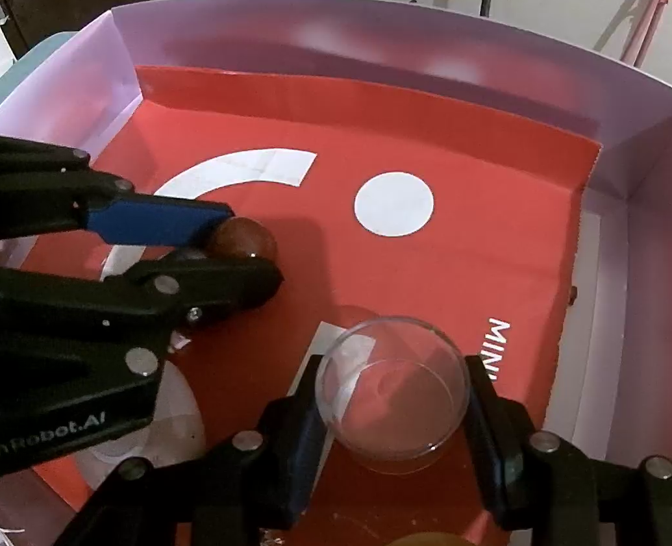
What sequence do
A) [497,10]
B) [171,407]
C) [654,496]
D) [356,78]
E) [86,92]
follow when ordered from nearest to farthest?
[654,496]
[171,407]
[356,78]
[86,92]
[497,10]

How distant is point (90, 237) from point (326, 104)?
136 mm

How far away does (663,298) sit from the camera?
0.10 meters

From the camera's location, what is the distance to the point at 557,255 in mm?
137

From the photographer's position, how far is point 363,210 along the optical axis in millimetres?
161

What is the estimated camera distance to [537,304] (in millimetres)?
130

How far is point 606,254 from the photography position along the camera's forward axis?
13.7cm

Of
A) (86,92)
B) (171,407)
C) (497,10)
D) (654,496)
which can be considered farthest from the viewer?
(497,10)

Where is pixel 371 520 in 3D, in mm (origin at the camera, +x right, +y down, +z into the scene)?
(8, 77, 106)

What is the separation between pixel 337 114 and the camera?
175 mm

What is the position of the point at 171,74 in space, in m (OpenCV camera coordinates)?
(-0.098, -0.110, 0.193)

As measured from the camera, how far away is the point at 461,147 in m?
0.16

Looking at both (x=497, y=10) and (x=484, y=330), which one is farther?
(x=497, y=10)

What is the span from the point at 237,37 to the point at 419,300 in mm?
152

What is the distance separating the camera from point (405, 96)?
155mm

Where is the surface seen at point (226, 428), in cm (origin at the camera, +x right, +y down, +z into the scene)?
(-3.9, 5.3, 12.7)

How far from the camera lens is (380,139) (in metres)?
0.17

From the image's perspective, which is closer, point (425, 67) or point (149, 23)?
point (425, 67)

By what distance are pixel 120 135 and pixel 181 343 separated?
5.92 inches

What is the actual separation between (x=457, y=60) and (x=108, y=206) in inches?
5.44

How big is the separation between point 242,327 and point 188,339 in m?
0.02

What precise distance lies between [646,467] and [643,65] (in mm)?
1069

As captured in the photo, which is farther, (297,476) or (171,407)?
(171,407)
